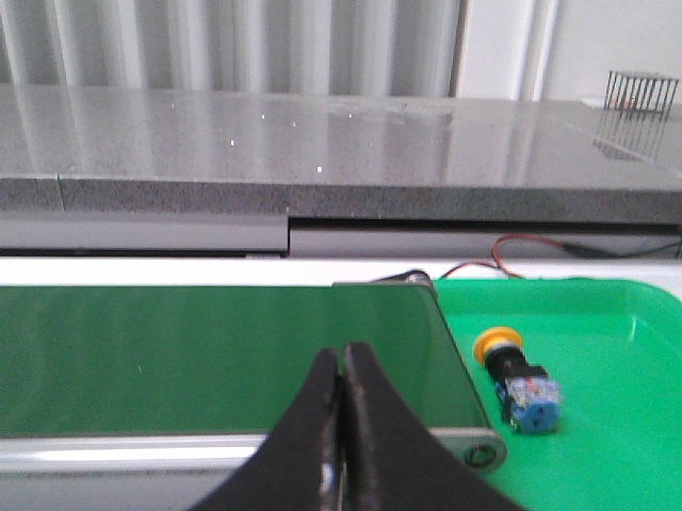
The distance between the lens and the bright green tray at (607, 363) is 16.5 inches.
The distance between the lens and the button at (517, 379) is 13.9 inches.
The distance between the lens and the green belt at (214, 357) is 12.2 inches.
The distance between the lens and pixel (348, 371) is 3.8 inches.
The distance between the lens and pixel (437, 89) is 41.9 inches.
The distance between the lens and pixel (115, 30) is 38.5 inches.
